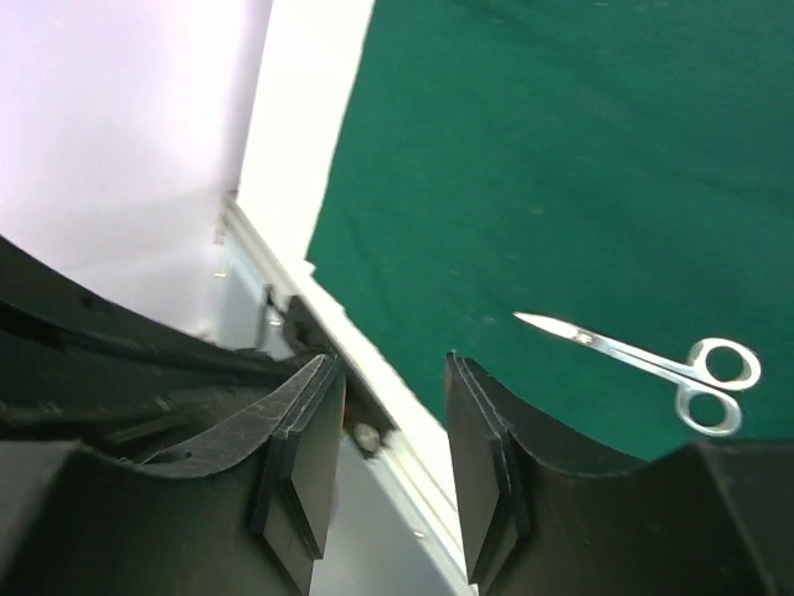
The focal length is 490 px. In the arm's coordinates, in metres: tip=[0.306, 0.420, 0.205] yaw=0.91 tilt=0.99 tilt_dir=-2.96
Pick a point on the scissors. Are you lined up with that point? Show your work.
Scissors: pixel (692, 378)
Going straight down, the gripper lands at: (647, 268)
Gap right in the picture ≈ 0.032 m
Gap up in the picture ≈ -0.055 m
Picture right, in the arm's axes = (cos(yaw), sin(yaw)) = (cos(0.91), sin(0.91)) = (0.614, 0.790)
Picture up, in the arm's axes = (-sin(yaw), cos(yaw)) = (-0.790, 0.614)
Move = gap right · picture right + gap up · picture up = 0.032 · (0.614, 0.790) + (-0.055) · (-0.790, 0.614) = (0.063, -0.008) m
New position = tip + move = (0.306, 0.420) + (0.063, -0.008) = (0.369, 0.412) m
Length of the move = √(0.063² + (-0.008)²) = 0.064 m
Lined up (within 0.02 m)? 0.064 ≥ 0.02, so no
